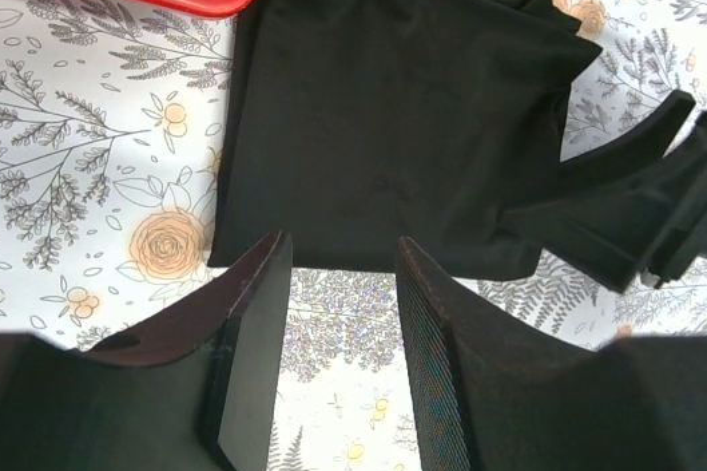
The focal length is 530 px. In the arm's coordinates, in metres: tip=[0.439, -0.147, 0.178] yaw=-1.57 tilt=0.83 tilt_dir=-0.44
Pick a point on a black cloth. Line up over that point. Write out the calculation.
Black cloth: pixel (400, 91)
Going straight down, the gripper lands at: (222, 177)
Gap right in the image ≈ 0.107 m
Gap up in the image ≈ 0.048 m
Image right, in the arm's axes = (cos(yaw), sin(yaw)) = (cos(-1.57), sin(-1.57)) = (0.001, -1.000)
Image up, in the arm's axes = (-sin(yaw), cos(yaw)) = (1.000, 0.001)
Move = gap right × image right + gap up × image up = 0.107 × (0.001, -1.000) + 0.048 × (1.000, 0.001) = (0.048, -0.107) m
New position = tip + move = (0.439, -0.147) + (0.048, -0.107) = (0.487, -0.254) m
Distance to move = √(0.048² + (-0.107)²) = 0.117 m
Lined up before the move (within 0.02 m)? 0.117 ≥ 0.02, so no
